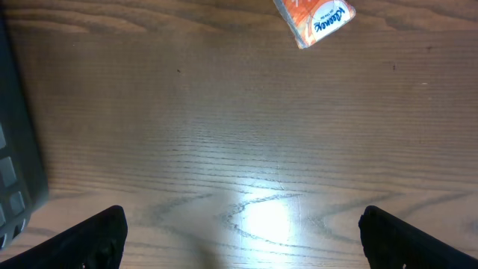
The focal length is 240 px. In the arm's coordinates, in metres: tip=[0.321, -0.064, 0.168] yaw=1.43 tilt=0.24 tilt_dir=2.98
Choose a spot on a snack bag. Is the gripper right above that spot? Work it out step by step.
Snack bag: at (314, 17)
Going straight down, the gripper lands at: (239, 130)
Gap right in the image ≈ 0.066 m
Gap up in the image ≈ 0.109 m
Image right, in the arm's axes = (cos(yaw), sin(yaw)) = (cos(1.43), sin(1.43)) = (0.140, 0.990)
Image up, in the arm's axes = (-sin(yaw), cos(yaw)) = (-0.990, 0.140)
Move = gap right × image right + gap up × image up = 0.066 × (0.140, 0.990) + 0.109 × (-0.990, 0.140) = (-0.099, 0.081) m
Goal = tip + move = (0.321, -0.064) + (-0.099, 0.081) = (0.222, 0.017) m
Distance to move = √((-0.099)² + 0.081²) = 0.128 m
Lined up (within 0.02 m)? 0.128 ≥ 0.02, so no
